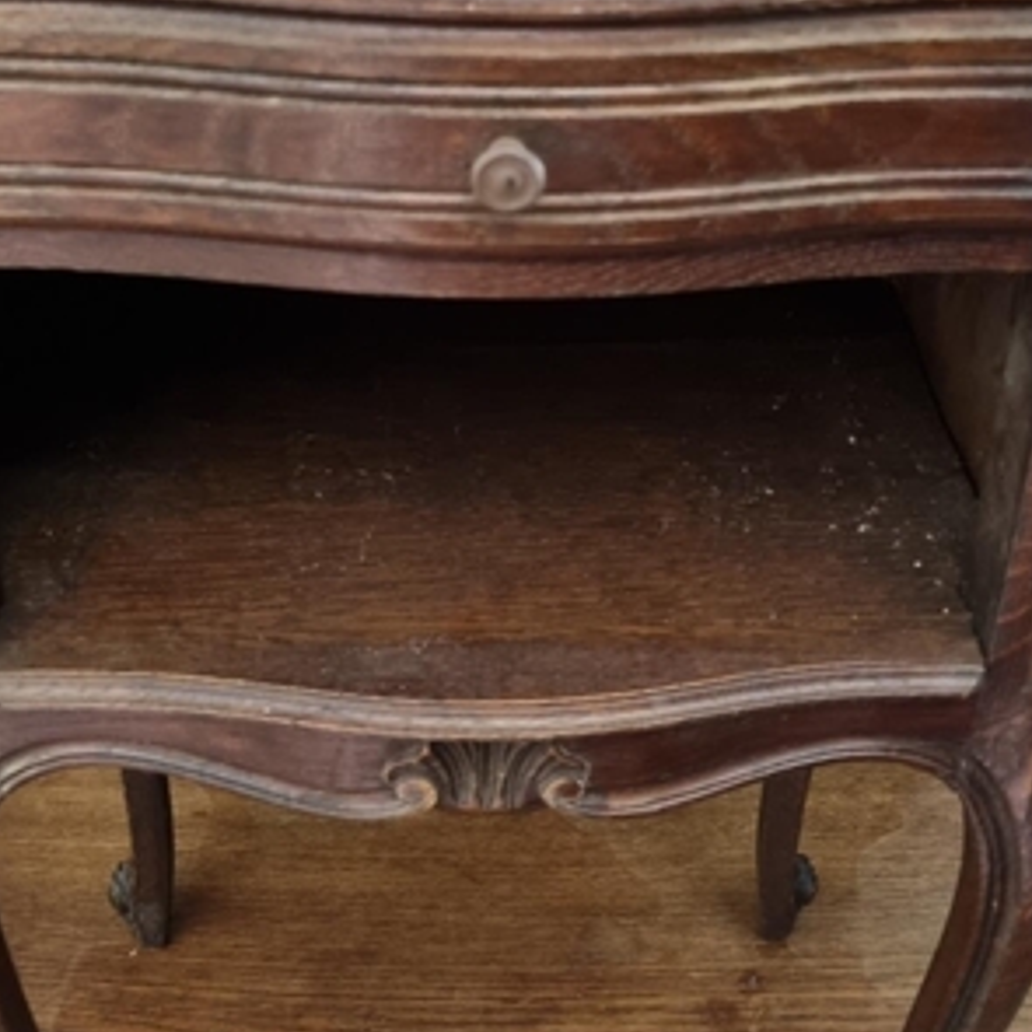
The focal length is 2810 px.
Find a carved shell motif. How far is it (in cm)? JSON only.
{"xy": [491, 778], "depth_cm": 93.5}
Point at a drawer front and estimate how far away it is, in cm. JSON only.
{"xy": [498, 127], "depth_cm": 79.0}
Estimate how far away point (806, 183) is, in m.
0.81
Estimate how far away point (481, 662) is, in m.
0.91
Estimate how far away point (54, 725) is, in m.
0.93
